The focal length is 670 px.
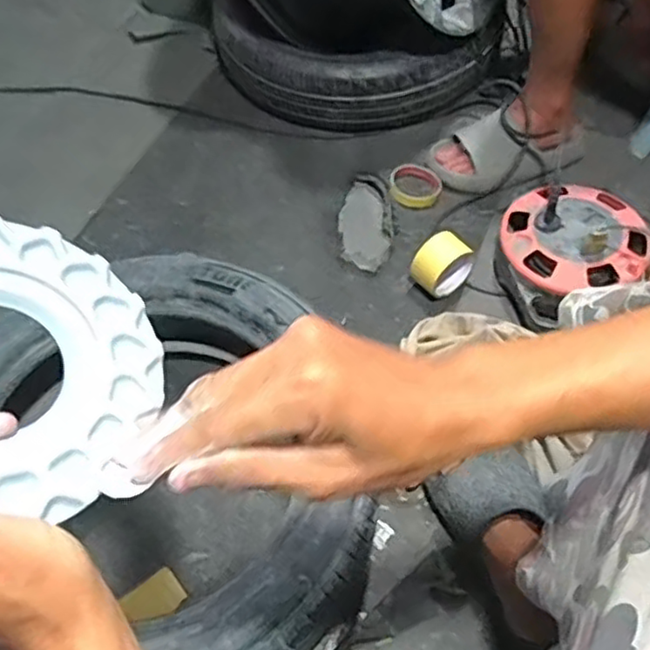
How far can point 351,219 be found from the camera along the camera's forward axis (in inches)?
43.43

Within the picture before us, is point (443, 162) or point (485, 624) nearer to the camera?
point (485, 624)

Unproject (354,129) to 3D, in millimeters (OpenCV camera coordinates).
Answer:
(52, -348, 1190)

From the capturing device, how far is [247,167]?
3.794 ft

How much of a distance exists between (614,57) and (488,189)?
391 millimetres

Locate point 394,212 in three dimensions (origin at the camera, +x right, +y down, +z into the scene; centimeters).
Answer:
(11.4, -18.5, 110.0)

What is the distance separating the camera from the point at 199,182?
1146mm

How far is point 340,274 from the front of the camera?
3.318 feet

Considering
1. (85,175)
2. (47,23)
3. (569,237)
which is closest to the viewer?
(569,237)

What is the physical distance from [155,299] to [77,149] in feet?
1.833

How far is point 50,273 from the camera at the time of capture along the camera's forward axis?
363 mm

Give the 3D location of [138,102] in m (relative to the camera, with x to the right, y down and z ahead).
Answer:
(-0.354, -0.423, 1.273)

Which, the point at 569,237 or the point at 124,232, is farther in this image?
the point at 124,232

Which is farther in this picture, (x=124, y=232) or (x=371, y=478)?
(x=124, y=232)

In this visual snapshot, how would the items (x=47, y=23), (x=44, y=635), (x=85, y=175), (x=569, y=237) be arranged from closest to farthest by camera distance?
(x=44, y=635) < (x=569, y=237) < (x=85, y=175) < (x=47, y=23)

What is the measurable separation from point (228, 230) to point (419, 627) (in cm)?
62.8

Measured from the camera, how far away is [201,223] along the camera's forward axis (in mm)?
1082

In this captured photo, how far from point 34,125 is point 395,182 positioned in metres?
0.684

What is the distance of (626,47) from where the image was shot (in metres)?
1.205

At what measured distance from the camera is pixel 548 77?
1.038 metres

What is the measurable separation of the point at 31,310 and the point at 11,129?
1.051 metres

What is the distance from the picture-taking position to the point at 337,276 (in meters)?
1.006

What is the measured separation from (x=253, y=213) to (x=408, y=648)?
0.663 meters
